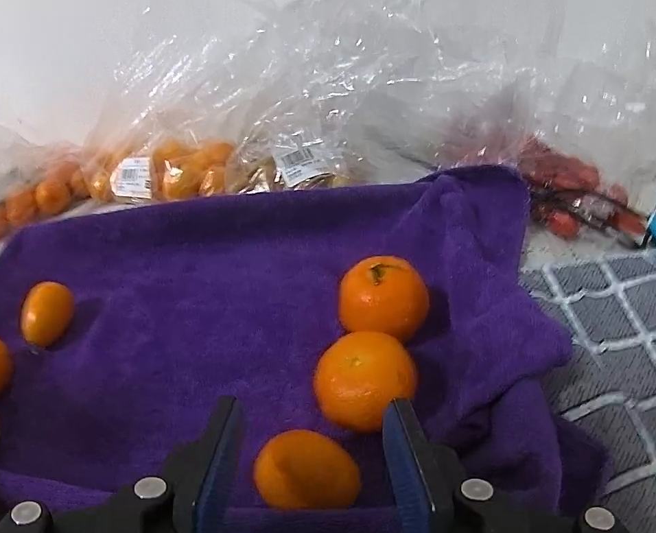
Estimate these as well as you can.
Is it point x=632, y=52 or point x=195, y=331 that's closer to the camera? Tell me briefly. Should be point x=195, y=331.
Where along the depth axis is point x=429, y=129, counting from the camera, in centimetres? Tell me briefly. Estimated at 28 centimetres.
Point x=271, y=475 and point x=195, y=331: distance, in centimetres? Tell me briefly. Looks like 11 centimetres.
